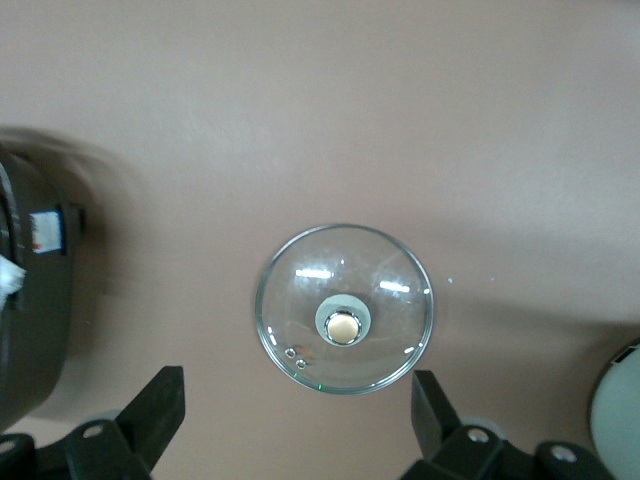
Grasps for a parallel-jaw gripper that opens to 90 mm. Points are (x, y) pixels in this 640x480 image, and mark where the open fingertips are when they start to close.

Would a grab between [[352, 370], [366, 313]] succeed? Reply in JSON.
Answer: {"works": false, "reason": "slips"}

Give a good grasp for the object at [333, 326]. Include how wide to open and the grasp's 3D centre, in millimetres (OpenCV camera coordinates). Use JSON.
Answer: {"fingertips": [[317, 335], [367, 298]], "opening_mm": 83, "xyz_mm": [25, 95, 504]}

